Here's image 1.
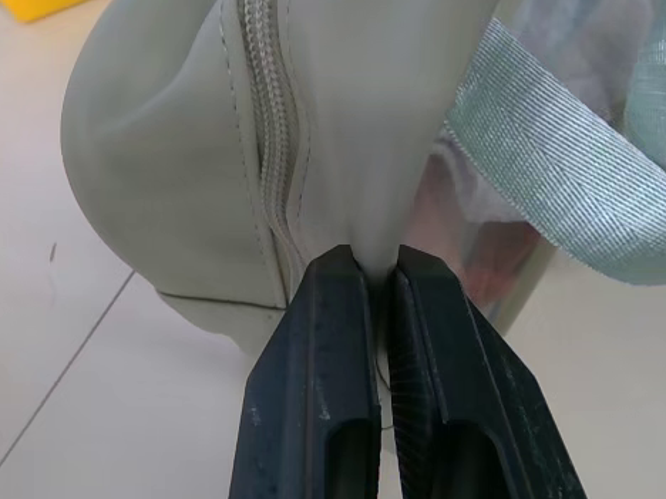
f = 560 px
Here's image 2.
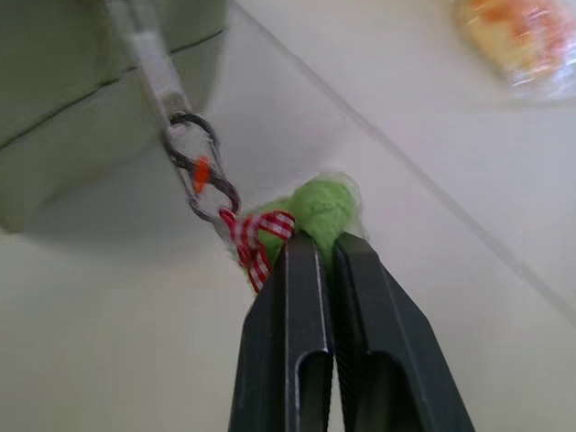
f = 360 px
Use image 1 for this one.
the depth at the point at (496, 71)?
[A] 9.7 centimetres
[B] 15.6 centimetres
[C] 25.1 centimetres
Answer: A
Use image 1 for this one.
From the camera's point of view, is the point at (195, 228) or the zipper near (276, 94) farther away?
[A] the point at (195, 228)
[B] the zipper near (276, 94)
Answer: A
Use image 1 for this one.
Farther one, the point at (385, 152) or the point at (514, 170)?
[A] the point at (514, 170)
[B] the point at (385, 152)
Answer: A
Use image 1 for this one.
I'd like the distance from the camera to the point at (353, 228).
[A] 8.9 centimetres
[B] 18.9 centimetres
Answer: A
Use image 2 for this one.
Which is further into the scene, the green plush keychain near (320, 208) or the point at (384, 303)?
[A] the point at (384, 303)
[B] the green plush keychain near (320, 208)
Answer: B
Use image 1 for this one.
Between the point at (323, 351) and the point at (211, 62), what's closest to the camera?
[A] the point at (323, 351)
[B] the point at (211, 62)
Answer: A
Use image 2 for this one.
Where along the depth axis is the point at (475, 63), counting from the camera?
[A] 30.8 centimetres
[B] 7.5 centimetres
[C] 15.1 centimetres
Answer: A
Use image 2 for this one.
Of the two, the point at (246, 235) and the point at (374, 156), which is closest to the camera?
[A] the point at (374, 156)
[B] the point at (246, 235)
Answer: B
